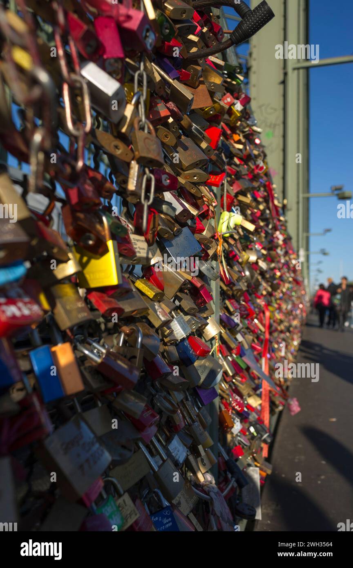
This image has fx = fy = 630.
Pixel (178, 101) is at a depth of 69.1 centimetres.
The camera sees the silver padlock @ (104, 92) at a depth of 46.8 centimetres.
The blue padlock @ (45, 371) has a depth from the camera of 44.0 centimetres.
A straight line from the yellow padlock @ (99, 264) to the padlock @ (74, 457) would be 14.8 centimetres long.
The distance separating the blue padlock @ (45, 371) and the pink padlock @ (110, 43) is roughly 25.3 centimetres.
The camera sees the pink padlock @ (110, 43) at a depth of 48.4 centimetres.
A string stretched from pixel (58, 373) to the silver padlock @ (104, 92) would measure 21.0 centimetres.
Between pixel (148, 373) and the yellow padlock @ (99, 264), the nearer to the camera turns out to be the yellow padlock @ (99, 264).
